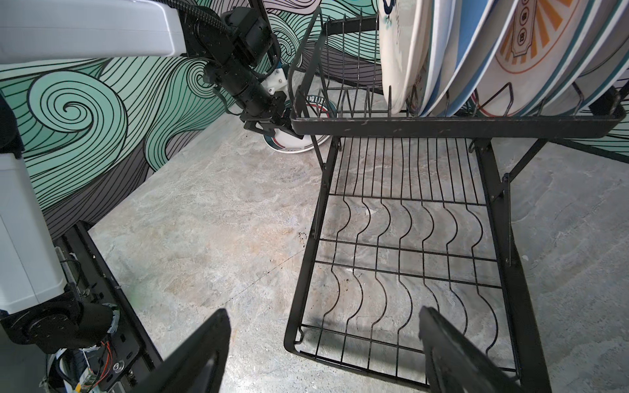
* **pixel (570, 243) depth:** 13.6 inches
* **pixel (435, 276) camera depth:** 13.7 inches
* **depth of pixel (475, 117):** 7.3 inches
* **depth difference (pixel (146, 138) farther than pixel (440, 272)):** 9.9 inches
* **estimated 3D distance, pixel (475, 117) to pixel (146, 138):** 29.0 inches
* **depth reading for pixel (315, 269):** 15.3 inches
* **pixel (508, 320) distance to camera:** 11.5 inches
